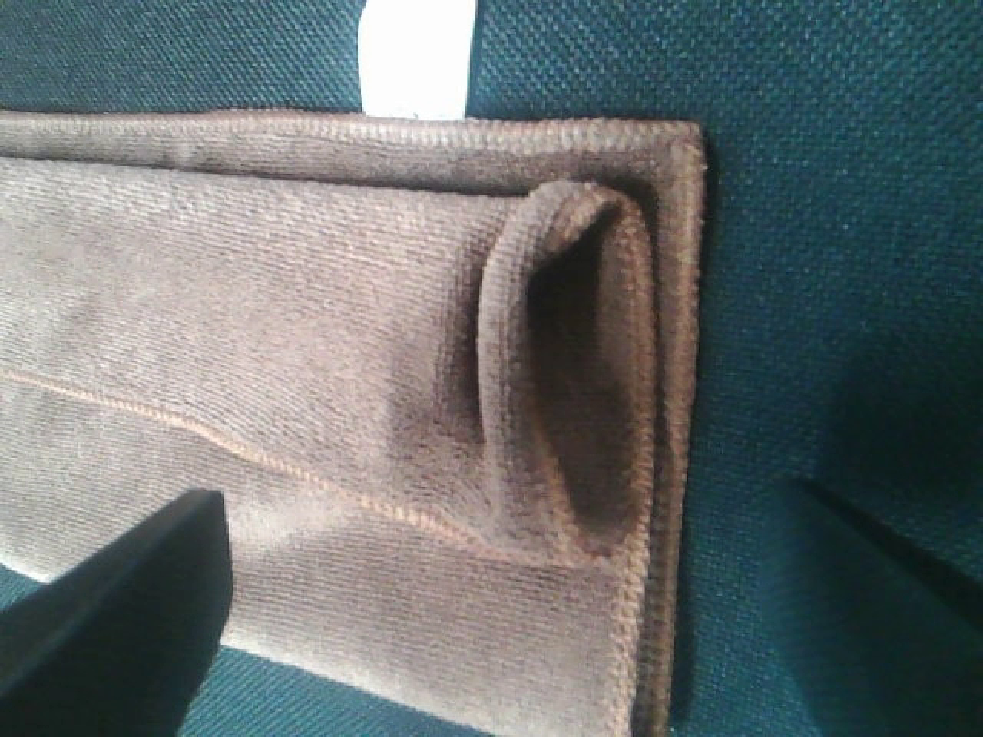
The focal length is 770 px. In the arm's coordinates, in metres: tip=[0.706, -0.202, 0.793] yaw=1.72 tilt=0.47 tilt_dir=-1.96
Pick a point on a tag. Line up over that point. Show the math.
Tag: at (418, 54)
Spot straight below the gripper: (513, 522)
Offset right in the image ≈ -0.029 m
Offset up in the image ≈ 0.082 m
Image right, in the arm's axes = (cos(yaw), sin(yaw)) = (cos(1.72), sin(1.72)) = (-0.149, 0.989)
Image up, in the arm's axes = (-sin(yaw), cos(yaw)) = (-0.989, -0.149)
Move = offset right * image right + offset up * image up = -0.029 * (-0.149, 0.989) + 0.082 * (-0.989, -0.149) = (-0.077, -0.041) m
New position = tip + move = (0.706, -0.202) + (-0.077, -0.041) = (0.629, -0.243) m
Length of the move = sqrt((-0.077)^2 + (-0.041)^2) = 0.087 m
Lined up already (within 0.02 m)? 0.087 >= 0.02, so no
